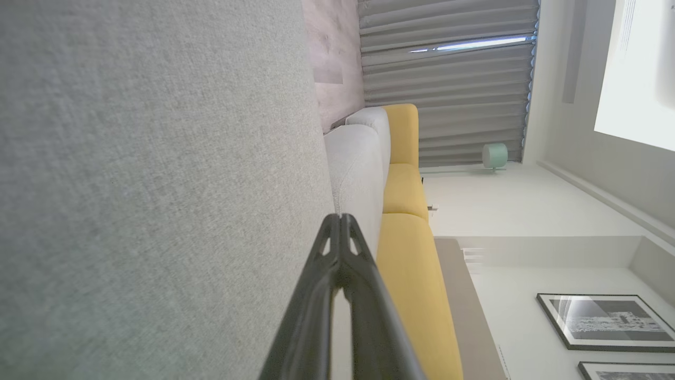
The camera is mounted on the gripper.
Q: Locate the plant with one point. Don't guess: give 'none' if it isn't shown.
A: none
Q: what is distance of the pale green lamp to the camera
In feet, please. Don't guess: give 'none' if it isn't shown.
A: 9.6
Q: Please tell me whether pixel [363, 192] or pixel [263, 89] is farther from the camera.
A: pixel [363, 192]
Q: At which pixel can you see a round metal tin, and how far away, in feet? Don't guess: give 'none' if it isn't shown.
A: none
